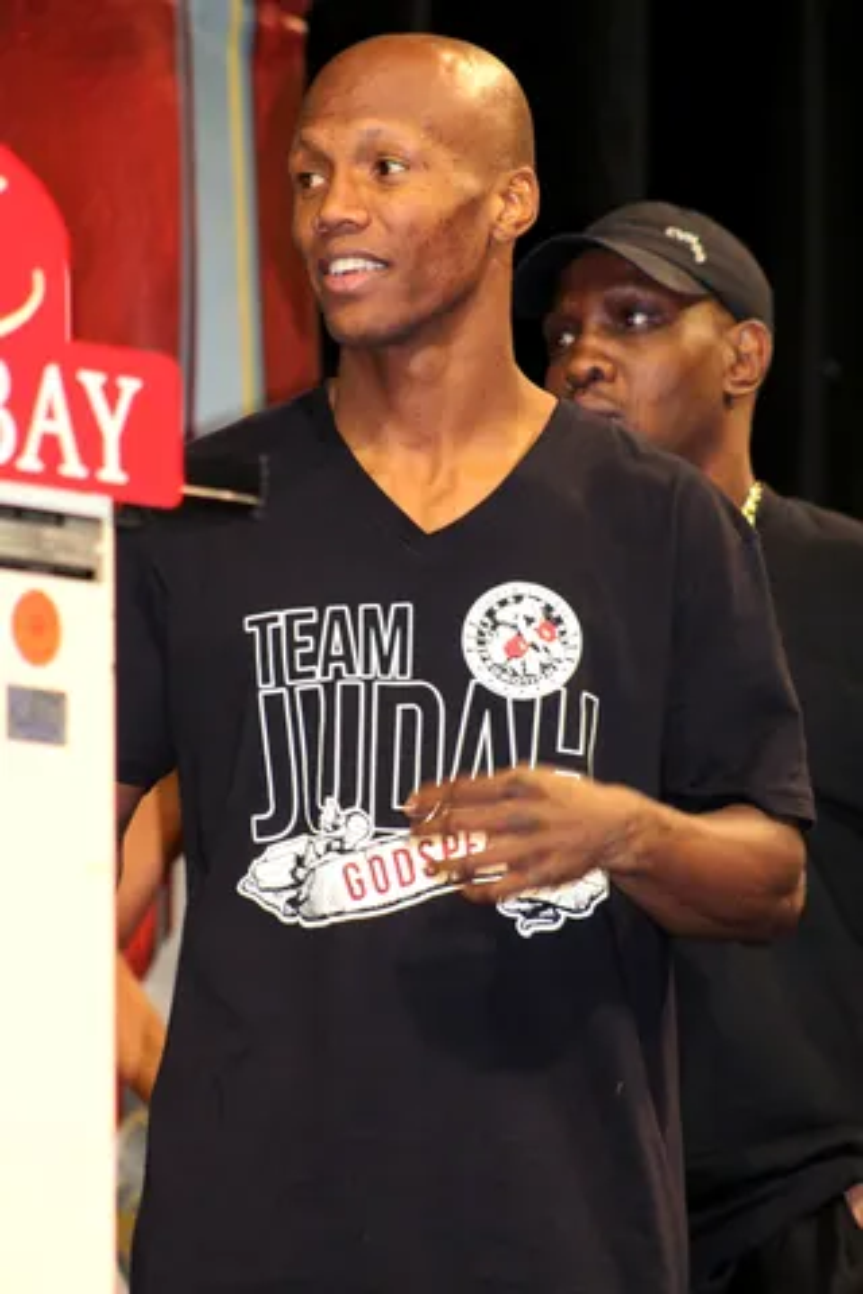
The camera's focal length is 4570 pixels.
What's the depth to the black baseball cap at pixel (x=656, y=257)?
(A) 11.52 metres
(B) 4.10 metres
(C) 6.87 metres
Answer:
(B) 4.10 metres
